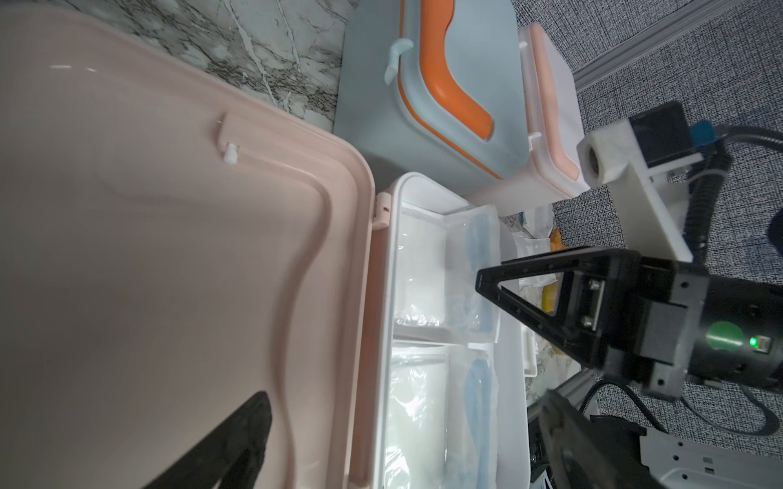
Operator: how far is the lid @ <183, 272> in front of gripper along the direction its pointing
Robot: 2 in
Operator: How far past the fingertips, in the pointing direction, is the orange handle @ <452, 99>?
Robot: 6 in
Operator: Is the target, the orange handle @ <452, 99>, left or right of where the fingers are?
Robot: right
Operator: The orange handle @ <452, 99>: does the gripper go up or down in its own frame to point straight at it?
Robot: up
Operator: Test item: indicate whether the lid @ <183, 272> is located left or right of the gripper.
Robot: left
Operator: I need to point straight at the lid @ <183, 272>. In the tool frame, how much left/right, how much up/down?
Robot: left 4 in / up 1 in
